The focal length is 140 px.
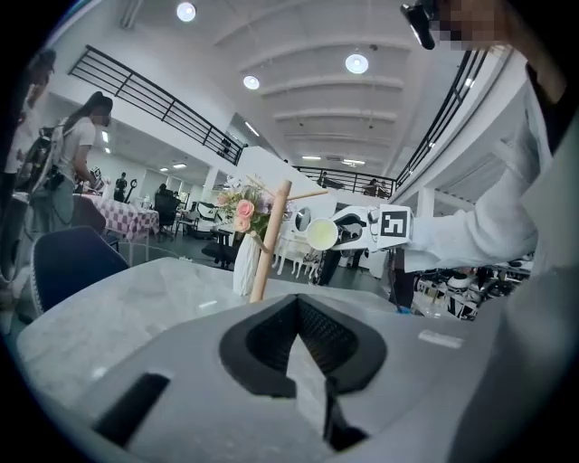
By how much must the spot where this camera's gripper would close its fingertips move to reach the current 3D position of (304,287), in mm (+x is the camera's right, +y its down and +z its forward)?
(45, 239, 534)

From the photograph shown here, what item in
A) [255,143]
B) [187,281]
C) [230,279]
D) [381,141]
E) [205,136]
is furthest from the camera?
[255,143]

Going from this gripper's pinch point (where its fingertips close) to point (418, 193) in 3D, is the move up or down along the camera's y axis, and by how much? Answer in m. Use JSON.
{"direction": "up", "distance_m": 0.779}

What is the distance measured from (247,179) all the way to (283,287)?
1.531 feet

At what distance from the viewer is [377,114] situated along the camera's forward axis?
374.8 cm

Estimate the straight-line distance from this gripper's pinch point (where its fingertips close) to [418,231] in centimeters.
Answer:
26.4

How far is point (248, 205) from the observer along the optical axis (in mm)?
291

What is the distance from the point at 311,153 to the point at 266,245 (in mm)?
8898

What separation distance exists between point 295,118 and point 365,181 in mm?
4380

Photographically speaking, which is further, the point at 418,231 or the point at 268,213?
the point at 268,213

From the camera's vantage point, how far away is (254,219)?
37.0 centimetres

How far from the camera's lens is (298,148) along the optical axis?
7665mm

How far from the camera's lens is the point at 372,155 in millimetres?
6106

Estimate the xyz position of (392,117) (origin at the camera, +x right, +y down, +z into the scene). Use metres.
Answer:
(3.639, -4.125, 3.539)

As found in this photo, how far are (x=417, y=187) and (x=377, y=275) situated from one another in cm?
377.5

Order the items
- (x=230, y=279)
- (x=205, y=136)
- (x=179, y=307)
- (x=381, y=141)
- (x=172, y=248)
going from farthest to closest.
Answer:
(x=381, y=141) > (x=205, y=136) > (x=172, y=248) > (x=230, y=279) > (x=179, y=307)

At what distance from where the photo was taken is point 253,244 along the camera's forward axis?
41.8cm

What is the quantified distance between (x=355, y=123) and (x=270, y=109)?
390.8 centimetres

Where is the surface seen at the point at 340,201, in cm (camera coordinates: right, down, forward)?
(175.3, -101.6, 491.9)

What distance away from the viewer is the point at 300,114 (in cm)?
498.1

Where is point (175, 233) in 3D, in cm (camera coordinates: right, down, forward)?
(-312.2, 14.7, 296.4)

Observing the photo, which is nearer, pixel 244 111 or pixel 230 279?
pixel 230 279

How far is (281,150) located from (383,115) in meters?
5.347

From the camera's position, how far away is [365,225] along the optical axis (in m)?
0.301

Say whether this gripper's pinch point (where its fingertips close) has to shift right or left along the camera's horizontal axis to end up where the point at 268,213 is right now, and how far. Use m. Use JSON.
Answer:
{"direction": "left", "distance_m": 0.084}

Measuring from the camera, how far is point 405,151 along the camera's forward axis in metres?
3.984

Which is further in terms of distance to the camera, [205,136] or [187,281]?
[205,136]
